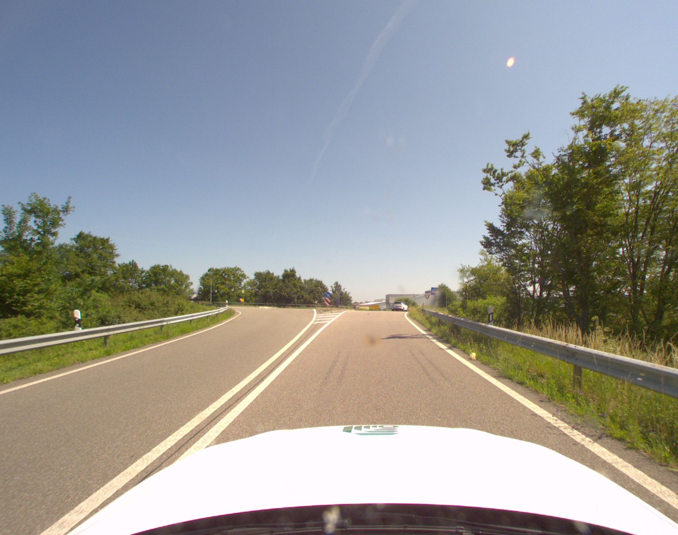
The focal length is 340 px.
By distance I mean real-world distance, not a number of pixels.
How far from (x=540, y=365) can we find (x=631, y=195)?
785 centimetres

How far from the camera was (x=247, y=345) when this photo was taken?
11233 mm

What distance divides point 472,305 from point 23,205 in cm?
2590

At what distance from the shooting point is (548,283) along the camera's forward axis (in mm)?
14816

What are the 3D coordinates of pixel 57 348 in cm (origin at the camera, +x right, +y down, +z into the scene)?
(-766, 224, 993)

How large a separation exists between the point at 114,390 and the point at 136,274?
7919 centimetres

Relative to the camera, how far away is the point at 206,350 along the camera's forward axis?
10.5 metres

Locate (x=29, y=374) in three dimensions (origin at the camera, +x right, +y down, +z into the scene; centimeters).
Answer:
(-629, 218, 742)

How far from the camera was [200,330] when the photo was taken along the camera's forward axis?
1729 centimetres

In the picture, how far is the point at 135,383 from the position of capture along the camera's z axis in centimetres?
651

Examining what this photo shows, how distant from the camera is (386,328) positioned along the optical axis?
1578 cm

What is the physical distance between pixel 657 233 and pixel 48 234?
70.5 feet

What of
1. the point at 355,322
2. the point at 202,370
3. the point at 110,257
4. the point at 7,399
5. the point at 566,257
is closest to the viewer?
the point at 7,399

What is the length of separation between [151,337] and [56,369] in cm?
481

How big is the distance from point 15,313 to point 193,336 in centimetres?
573

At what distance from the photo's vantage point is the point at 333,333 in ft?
46.2

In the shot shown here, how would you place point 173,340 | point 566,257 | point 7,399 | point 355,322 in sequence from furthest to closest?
1. point 355,322
2. point 173,340
3. point 566,257
4. point 7,399

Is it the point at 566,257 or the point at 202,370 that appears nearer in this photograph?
the point at 202,370

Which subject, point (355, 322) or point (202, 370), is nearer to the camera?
point (202, 370)

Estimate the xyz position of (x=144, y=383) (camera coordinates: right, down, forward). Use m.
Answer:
(-3.50, 2.11, 6.40)

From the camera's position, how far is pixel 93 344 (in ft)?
34.4

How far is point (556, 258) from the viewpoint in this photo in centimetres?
1186

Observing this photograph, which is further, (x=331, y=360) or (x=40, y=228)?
(x=40, y=228)
